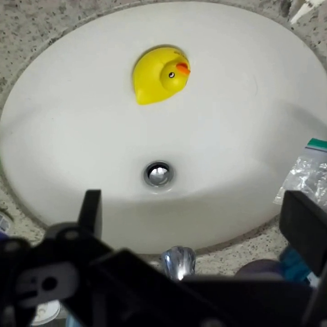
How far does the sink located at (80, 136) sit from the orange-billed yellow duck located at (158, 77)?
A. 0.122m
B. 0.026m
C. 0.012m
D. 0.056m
A. 0.122m

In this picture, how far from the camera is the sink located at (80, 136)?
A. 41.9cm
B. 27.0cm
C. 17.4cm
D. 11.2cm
A. 41.9cm

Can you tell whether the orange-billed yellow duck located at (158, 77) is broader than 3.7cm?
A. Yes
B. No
A. Yes

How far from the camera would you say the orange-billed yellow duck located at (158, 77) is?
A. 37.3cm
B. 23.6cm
A. 37.3cm

